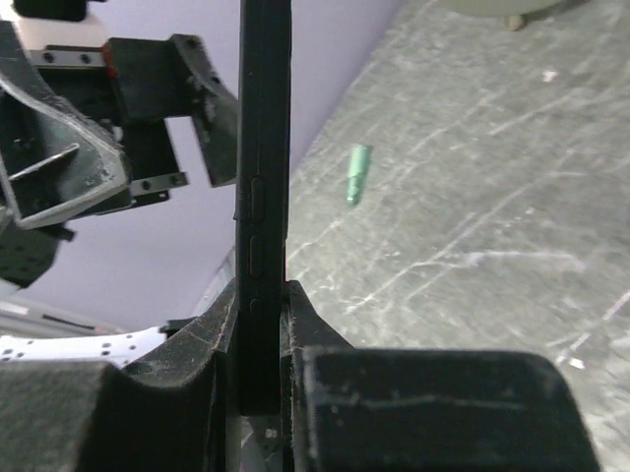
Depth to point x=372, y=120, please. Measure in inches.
about 23.8 in
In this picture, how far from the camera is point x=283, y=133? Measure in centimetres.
about 10.5 cm
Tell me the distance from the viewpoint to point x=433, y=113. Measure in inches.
about 20.1 in
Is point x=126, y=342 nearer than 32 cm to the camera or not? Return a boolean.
false
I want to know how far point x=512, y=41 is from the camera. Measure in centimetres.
about 45.8 cm
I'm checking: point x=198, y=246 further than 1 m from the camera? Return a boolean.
false
